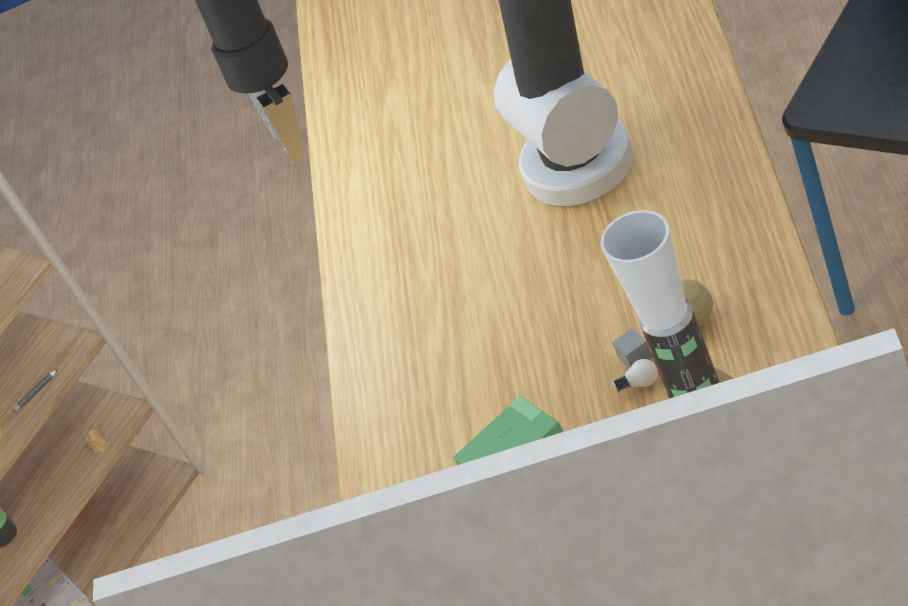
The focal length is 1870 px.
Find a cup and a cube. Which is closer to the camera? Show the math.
Cup: pixel (646, 267), depth ≈ 171.2 cm
Cube: pixel (631, 348), depth ≈ 210.3 cm
Compare the depths: 171.2 < 210.3
Closer: cup
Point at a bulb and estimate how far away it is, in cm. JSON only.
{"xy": [637, 375], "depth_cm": 207.9}
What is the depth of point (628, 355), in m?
2.10
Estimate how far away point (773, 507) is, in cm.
138.2
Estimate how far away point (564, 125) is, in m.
2.25
